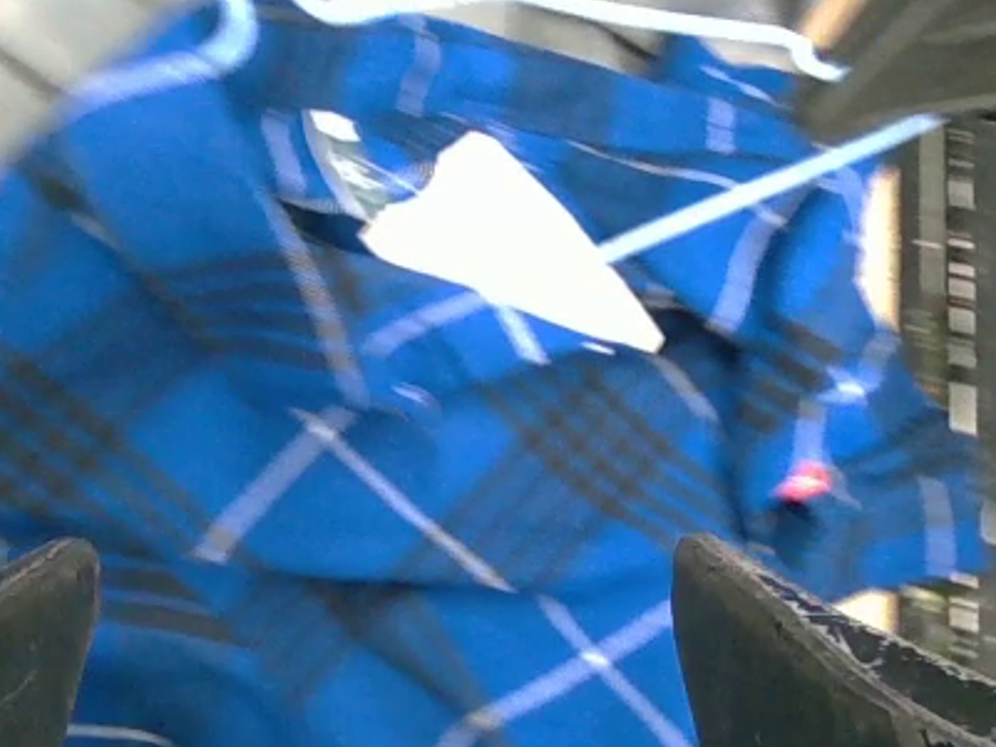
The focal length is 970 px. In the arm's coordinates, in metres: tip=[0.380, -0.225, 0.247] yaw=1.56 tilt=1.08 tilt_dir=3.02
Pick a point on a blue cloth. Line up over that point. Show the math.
Blue cloth: at (383, 534)
Going straight down, the gripper lands at: (302, 597)
Error right in the picture ≈ 0.022 m
Error up in the picture ≈ 0.017 m
Picture right, in the arm's axes = (cos(yaw), sin(yaw)) = (cos(1.56), sin(1.56)) = (0.011, 1.000)
Picture up, in the arm's axes = (-sin(yaw), cos(yaw)) = (-1.000, 0.011)
Move = error right × picture right + error up × picture up = 0.022 × (0.011, 1.000) + 0.017 × (-1.000, 0.011) = (-0.017, 0.022) m
Goal = tip + move = (0.380, -0.225) + (-0.017, 0.022) = (0.363, -0.203) m
Distance to move = √((-0.017)² + 0.022²) = 0.028 m
Lined up before moving (within 0.02 m)? 0.028 ≥ 0.02, so no
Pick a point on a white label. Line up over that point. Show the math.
White label: at (483, 229)
Going straight down, the gripper lands at: (302, 597)
Error right in the picture ≈ 0.050 m
Error up in the picture ≈ 0.111 m
Picture right, in the arm's axes = (cos(yaw), sin(yaw)) = (cos(1.56), sin(1.56)) = (0.011, 1.000)
Picture up, in the arm's axes = (-sin(yaw), cos(yaw)) = (-1.000, 0.011)
Move = error right × picture right + error up × picture up = 0.050 × (0.011, 1.000) + 0.111 × (-1.000, 0.011) = (-0.110, 0.051) m
Goal = tip + move = (0.380, -0.225) + (-0.110, 0.051) = (0.270, -0.174) m
Distance to move = √((-0.110)² + 0.051²) = 0.121 m
Lined up before moving (within 0.02 m)? 0.121 ≥ 0.02, so no
